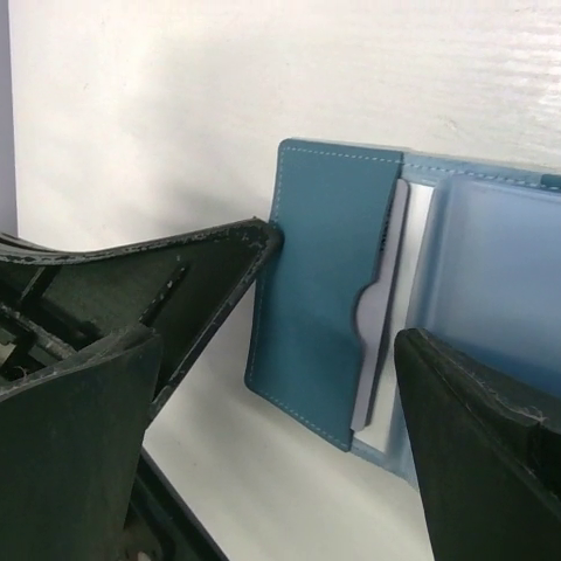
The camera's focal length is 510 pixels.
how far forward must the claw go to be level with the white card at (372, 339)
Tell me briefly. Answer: Around 13mm forward.
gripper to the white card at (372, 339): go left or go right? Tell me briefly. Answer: That's right.
